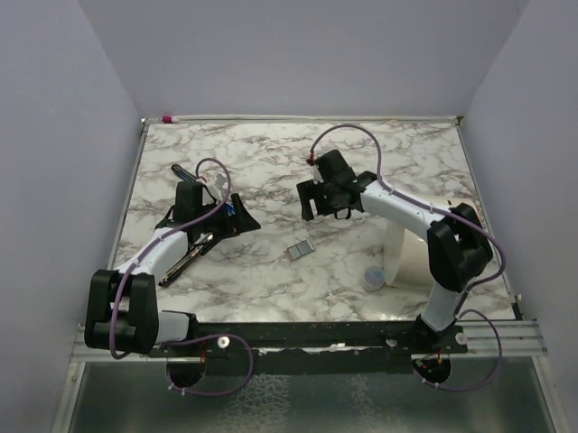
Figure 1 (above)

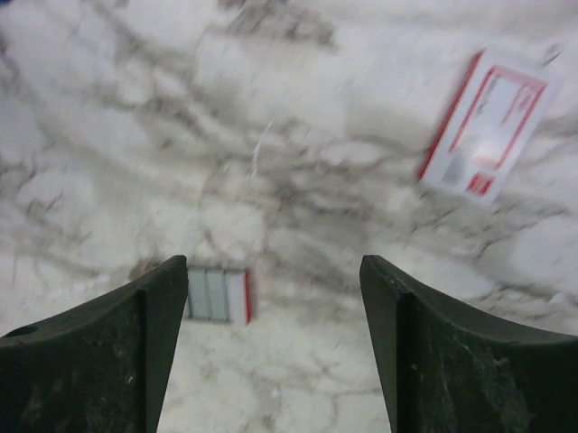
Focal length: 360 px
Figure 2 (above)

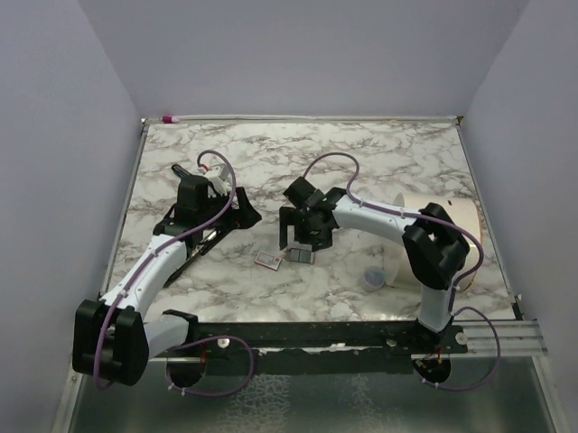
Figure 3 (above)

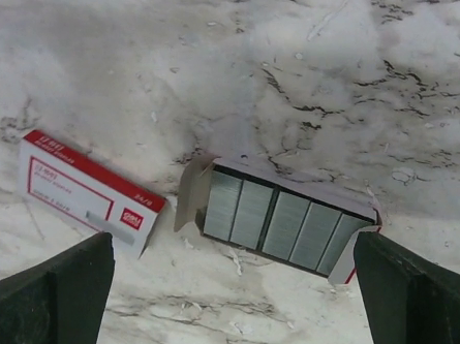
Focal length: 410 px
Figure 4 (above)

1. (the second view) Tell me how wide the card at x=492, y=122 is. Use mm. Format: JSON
{"answer_mm": 41}
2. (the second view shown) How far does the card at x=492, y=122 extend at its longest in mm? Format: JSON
{"answer_mm": 71}
